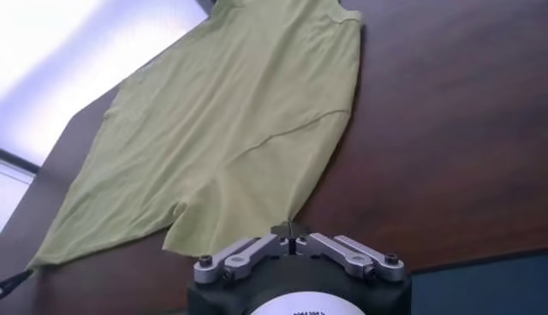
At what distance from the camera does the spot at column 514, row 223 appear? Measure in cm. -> The camera is 16.1 centimeters from the spot at column 514, row 223.
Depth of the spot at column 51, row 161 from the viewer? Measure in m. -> Looks like 0.713 meters.
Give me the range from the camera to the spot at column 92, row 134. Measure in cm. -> Around 65.9 centimeters.
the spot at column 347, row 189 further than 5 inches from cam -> Yes.
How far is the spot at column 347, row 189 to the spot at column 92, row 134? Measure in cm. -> Roughly 65.8 centimeters.
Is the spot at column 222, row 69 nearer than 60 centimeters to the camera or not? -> Yes.
